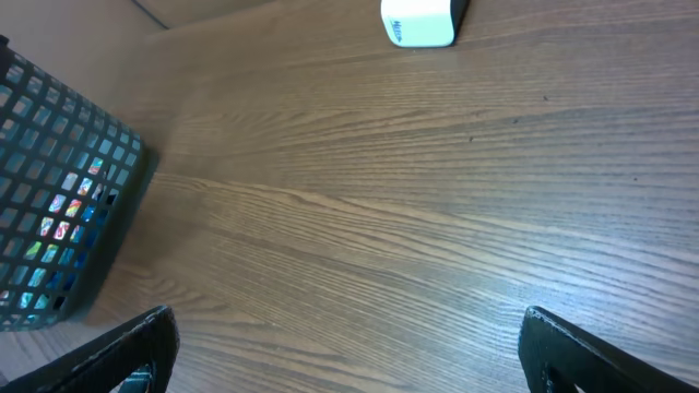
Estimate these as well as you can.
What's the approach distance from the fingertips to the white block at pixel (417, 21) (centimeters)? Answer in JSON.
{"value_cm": 39}
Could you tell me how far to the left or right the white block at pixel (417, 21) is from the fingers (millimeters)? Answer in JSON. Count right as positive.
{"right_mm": 82}
